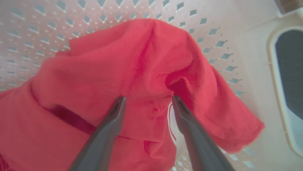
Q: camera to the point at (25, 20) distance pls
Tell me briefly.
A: The point at (25, 20) sits about 0.086 m away.
